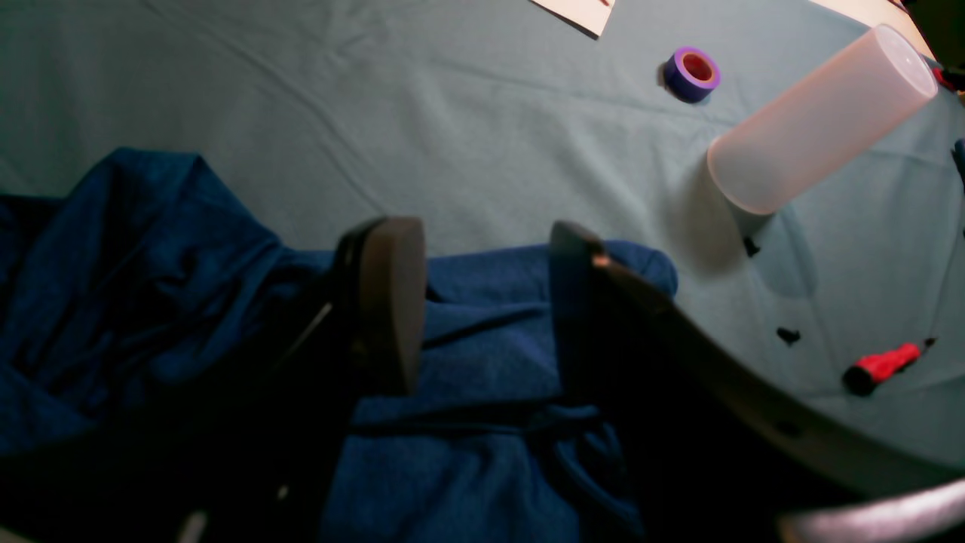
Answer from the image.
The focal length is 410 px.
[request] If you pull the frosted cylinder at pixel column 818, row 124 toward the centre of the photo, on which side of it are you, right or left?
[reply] left
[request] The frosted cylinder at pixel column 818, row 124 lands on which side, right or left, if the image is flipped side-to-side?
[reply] left
